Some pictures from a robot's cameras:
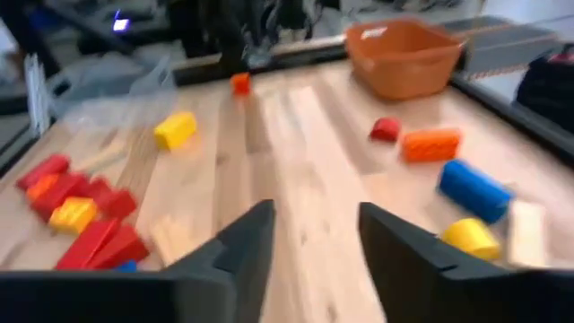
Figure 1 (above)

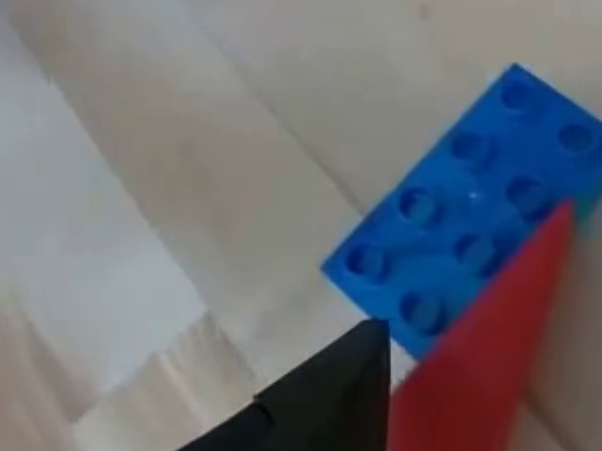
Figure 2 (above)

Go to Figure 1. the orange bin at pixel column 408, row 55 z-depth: 423 mm
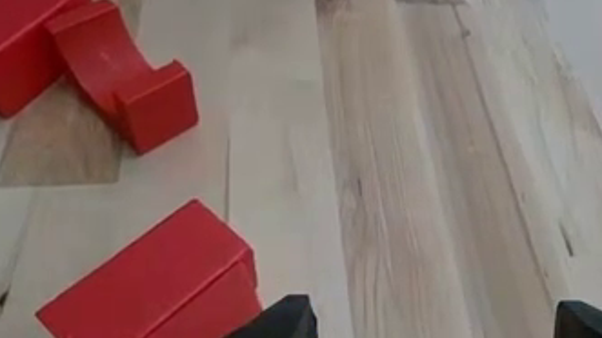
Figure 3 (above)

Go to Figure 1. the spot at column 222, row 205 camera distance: 337 mm
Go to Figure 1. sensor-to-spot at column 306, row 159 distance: 387 mm
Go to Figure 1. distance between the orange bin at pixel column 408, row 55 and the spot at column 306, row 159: 217 mm
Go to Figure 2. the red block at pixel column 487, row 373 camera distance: 114 mm
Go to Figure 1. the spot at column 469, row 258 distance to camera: 64 mm
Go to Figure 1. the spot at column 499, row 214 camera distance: 268 mm
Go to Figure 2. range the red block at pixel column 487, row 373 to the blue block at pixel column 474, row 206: 37 mm
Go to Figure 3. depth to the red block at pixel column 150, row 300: 185 mm
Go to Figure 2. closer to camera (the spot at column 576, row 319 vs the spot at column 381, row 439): the spot at column 381, row 439
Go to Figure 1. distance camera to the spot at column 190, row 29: 853 mm
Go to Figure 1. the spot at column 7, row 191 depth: 401 mm
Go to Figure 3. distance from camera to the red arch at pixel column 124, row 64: 268 mm
